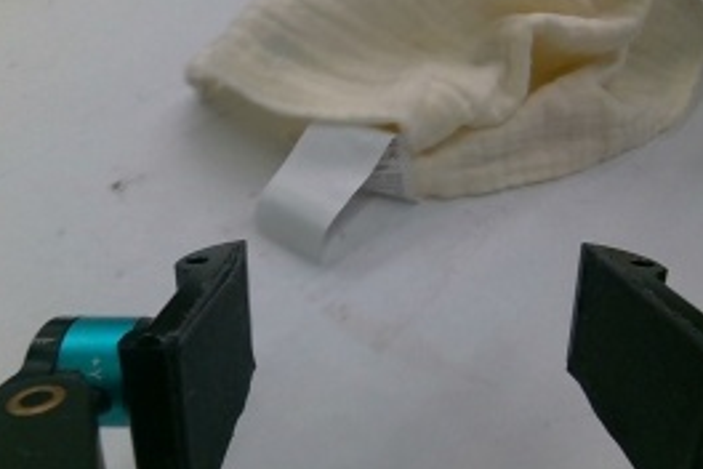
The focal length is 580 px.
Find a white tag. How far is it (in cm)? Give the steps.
Pixel: (339, 155)
Edge pixels: (262, 225), (392, 142)
Span in the image = sqrt((392 - 262)^2 + (225 - 142)^2) = 154 px
Physical span: about 5.4 cm
Depth = focal length * physical span / span in the image = 580 * 5.4 / 154 = 20.3 cm
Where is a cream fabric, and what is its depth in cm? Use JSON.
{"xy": [507, 46], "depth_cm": 21.2}
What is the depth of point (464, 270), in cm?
19.3
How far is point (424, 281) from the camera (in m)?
0.19
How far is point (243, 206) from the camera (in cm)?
21.3
